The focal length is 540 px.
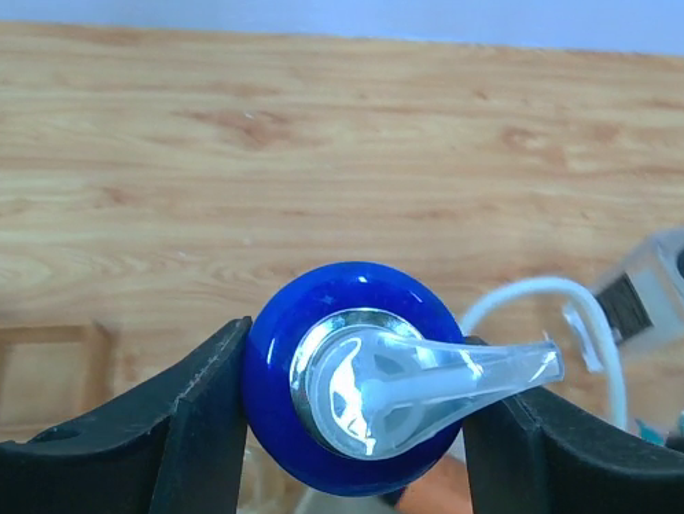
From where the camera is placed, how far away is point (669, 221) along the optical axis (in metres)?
0.606

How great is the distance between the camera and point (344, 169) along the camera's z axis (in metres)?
0.599

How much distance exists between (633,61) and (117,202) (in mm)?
682

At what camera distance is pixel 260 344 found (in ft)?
0.399

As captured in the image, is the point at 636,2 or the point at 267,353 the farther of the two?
the point at 636,2

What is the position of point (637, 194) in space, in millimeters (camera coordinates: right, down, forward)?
(350, -74, 620)

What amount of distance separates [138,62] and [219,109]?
0.384ft

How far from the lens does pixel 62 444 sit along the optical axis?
67 millimetres

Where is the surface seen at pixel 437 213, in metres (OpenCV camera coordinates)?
(0.104, -0.047, 0.583)

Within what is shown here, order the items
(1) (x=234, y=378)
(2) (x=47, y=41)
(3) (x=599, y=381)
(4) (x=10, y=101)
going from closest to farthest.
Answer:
(1) (x=234, y=378) → (3) (x=599, y=381) → (4) (x=10, y=101) → (2) (x=47, y=41)

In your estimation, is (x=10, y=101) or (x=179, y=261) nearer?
(x=179, y=261)

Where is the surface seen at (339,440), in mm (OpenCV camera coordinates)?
(0, 33, 96)

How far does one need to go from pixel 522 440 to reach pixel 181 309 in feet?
1.527

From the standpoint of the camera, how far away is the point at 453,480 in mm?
413

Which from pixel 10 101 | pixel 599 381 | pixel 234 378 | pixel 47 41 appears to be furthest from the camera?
pixel 47 41

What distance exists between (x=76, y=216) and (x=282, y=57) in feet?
0.998

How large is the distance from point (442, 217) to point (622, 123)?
0.952 ft

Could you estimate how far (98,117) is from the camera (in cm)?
60.2

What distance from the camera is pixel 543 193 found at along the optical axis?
60.8cm

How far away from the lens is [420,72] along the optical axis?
67.3cm

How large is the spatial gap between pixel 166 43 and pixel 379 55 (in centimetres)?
25.8

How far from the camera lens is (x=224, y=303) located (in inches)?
20.41

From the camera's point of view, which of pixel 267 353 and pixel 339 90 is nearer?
pixel 267 353
